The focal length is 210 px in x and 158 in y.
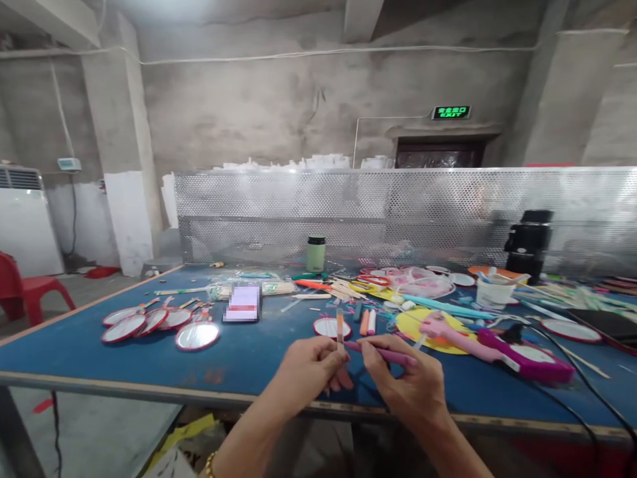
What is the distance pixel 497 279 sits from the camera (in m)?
0.624

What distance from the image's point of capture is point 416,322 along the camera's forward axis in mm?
468

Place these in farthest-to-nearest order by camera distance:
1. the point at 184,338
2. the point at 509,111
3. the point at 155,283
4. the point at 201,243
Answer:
the point at 509,111
the point at 201,243
the point at 155,283
the point at 184,338

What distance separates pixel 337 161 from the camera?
8.018ft

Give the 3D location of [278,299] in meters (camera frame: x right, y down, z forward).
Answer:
(-0.109, 0.214, 0.539)

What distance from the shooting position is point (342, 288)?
24.94 inches

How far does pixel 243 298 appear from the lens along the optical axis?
1.577 feet

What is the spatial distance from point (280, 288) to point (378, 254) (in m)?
0.612

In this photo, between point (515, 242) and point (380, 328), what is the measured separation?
716 millimetres

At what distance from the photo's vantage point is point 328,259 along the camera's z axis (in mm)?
1007

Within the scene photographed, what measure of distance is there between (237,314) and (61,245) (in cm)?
573.0

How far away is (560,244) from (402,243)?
475 mm

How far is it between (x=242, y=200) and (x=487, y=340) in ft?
2.951

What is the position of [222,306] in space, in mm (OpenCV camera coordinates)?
(-230, 213, 464)

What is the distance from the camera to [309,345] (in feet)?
0.909

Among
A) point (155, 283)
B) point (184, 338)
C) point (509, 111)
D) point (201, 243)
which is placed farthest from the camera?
point (509, 111)

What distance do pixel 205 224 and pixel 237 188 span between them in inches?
9.62

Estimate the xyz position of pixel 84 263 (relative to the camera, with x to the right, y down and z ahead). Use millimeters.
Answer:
(-4699, 655, 3516)

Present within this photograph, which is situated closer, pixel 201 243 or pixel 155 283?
pixel 155 283

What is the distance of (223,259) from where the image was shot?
33.75 inches

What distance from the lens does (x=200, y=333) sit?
0.356 metres
